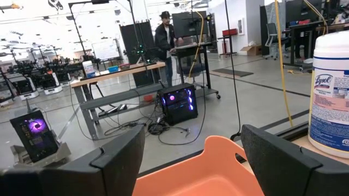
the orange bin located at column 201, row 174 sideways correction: 4 centimeters to the right.
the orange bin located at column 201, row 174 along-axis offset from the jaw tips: 16 centimeters.
